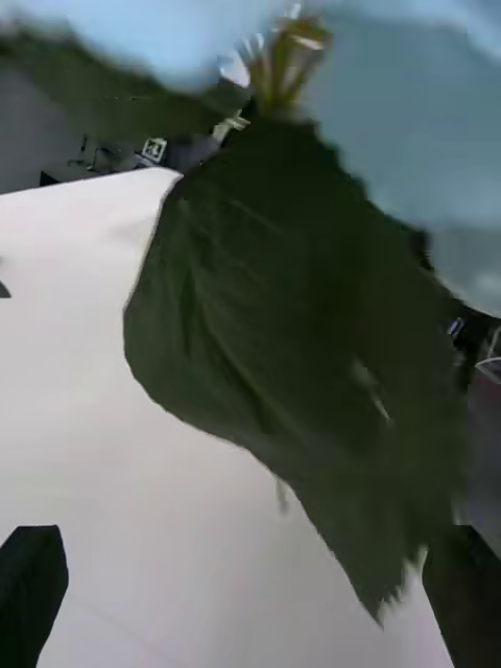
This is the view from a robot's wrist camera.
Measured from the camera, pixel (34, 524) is 270mm away.
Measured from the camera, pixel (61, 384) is 369mm away.
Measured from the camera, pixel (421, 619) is 332mm away.
